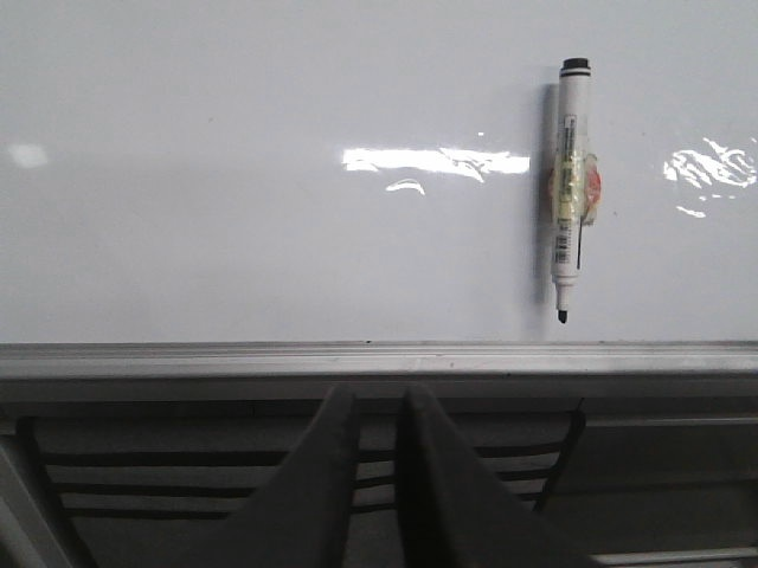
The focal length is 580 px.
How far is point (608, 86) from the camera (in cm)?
32.6
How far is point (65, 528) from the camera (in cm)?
45.3
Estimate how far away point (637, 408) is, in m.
0.412
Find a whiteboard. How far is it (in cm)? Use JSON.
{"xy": [227, 170], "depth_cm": 31.1}
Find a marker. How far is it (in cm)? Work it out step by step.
Position in the image: (570, 176)
Opposite edges: (564, 322), (574, 58)
Apparent size = √((574 − 564)² + (322 − 58)²) = 264 px
Real size ≈ 13.9 cm
Depth = focal length × real size / apparent size = 580 × 13.9 / 264 = 30.5 cm
